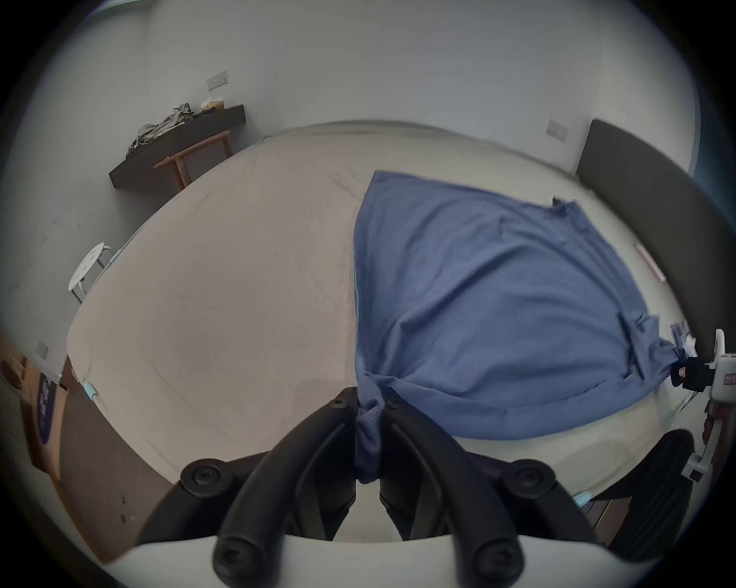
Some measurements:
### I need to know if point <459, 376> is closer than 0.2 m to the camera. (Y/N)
Y.

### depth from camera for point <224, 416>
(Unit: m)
0.146

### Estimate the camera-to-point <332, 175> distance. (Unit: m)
0.451

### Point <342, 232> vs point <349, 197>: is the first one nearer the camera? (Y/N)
Y.

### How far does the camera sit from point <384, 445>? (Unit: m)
0.080

